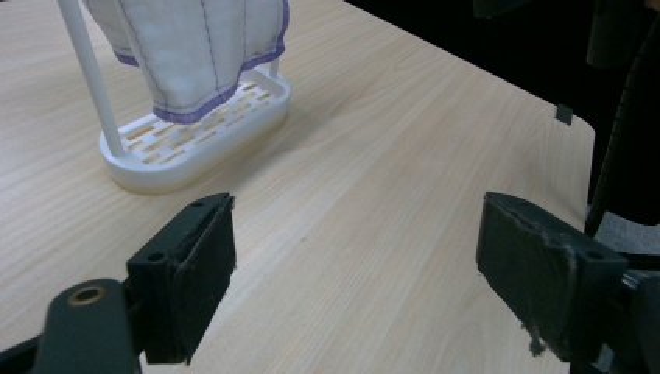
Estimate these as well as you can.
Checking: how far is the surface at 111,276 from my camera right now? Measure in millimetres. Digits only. 193
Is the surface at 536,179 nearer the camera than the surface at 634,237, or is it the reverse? surface at 536,179
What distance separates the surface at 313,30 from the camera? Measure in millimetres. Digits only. 454
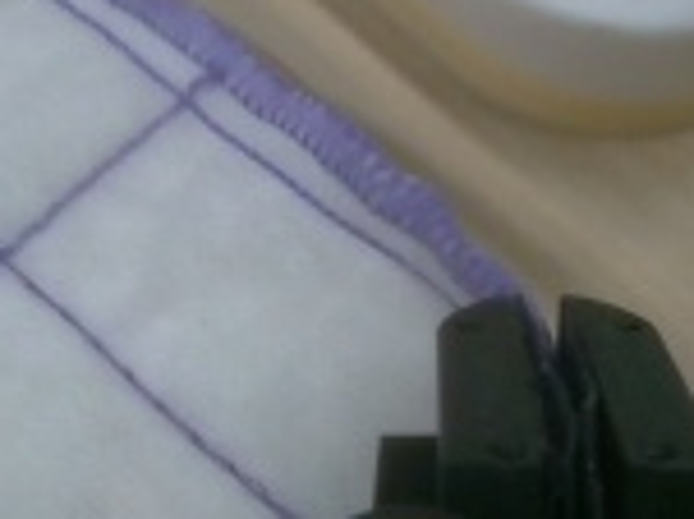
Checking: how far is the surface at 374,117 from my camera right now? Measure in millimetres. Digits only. 150
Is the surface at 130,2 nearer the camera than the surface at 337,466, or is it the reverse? surface at 337,466
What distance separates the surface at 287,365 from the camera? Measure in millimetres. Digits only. 113
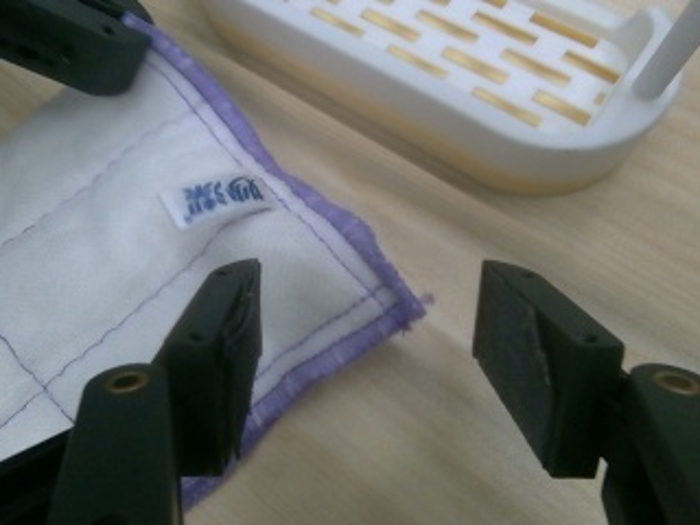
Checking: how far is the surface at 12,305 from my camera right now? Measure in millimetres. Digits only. 133
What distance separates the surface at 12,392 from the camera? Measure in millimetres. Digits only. 121
